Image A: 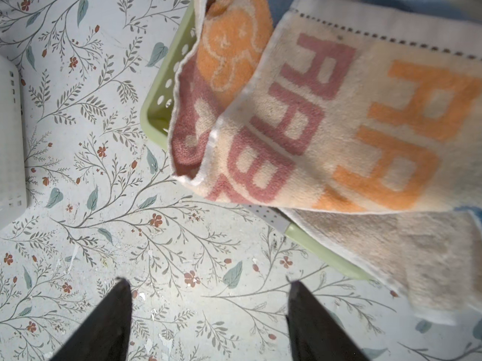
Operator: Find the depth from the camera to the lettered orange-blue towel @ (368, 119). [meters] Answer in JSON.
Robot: {"estimate_m": 0.151}
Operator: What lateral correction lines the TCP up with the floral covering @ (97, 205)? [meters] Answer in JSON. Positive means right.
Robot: {"right_m": -0.140}
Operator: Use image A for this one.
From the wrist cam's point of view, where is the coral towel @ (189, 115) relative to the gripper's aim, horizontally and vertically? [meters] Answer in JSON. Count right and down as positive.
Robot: {"right_m": -0.014, "down_m": -0.024}
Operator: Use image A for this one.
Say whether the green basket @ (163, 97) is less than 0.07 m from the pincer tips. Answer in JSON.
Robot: {"estimate": false}
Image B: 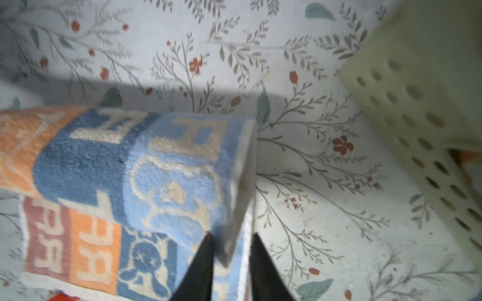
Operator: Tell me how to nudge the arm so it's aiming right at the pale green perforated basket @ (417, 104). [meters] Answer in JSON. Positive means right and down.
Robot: {"right_m": 0.087, "down_m": -0.069}
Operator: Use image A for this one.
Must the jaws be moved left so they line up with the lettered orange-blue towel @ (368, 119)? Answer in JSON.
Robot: {"estimate": false}
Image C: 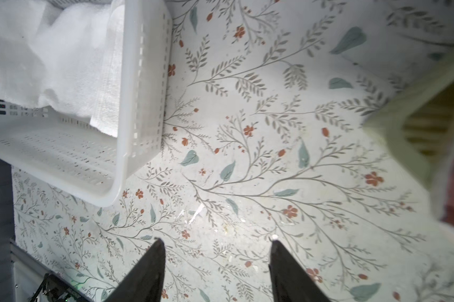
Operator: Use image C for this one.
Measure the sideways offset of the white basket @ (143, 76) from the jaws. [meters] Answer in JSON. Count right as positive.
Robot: {"right_m": -0.076}
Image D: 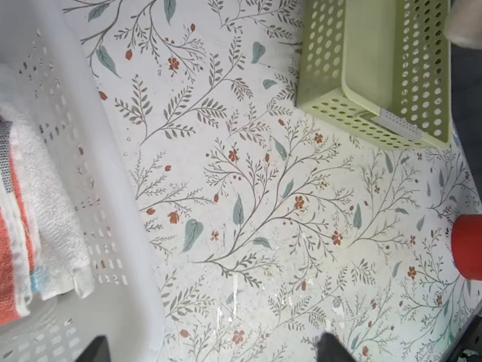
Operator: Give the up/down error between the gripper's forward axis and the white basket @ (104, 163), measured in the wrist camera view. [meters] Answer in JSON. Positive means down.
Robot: {"down_m": -0.006}
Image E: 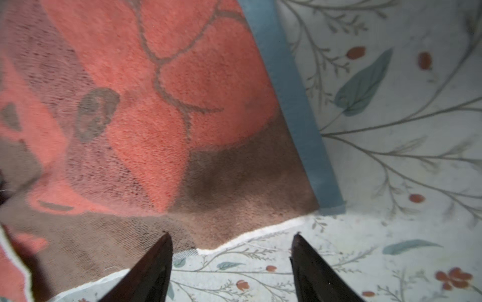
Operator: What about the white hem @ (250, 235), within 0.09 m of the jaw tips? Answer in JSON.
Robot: {"estimate": true}
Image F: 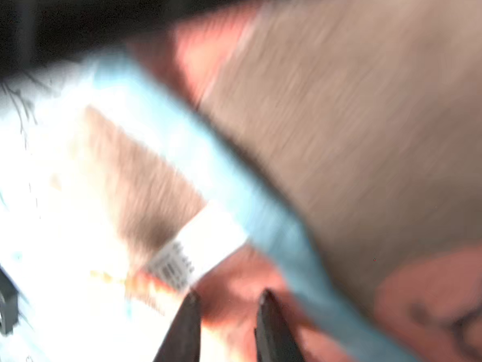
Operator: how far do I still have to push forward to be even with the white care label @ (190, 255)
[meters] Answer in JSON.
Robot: {"estimate_m": 0.017}
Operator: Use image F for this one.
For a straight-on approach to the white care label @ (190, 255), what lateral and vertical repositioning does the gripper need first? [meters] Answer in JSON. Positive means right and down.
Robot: {"right_m": -0.014, "down_m": -0.005}
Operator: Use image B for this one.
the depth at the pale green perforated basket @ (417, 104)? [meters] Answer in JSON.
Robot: {"estimate_m": 0.078}
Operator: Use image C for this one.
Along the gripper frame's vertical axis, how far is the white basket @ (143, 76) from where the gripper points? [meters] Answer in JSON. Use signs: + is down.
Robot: {"down_m": -0.067}
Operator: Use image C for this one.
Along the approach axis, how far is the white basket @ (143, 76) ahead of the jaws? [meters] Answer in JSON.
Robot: {"estimate_m": 0.138}
